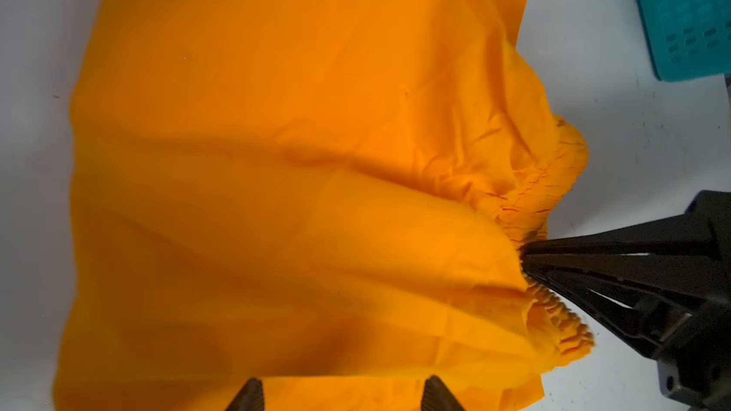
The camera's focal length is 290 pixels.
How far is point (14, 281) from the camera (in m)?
0.121
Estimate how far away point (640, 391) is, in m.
0.283
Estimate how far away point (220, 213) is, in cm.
13.3
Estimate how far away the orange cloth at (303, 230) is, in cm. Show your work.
True span ≈ 25.5 cm
Endpoints: (73, 230), (543, 230)
Apparent span = 543 - 73 = 470 px
Depth = focal length * true span / apparent span = 290 * 25.5 / 470 = 15.7 cm
